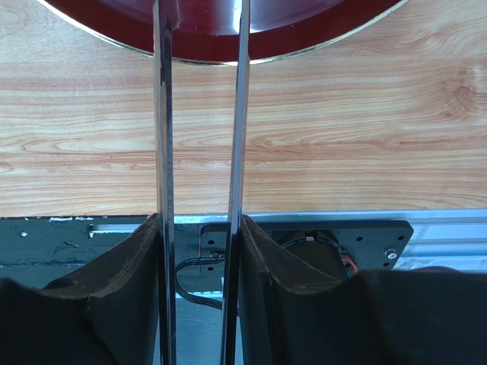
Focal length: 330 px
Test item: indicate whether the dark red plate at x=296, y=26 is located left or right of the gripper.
right
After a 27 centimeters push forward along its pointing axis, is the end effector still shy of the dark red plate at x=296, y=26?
no
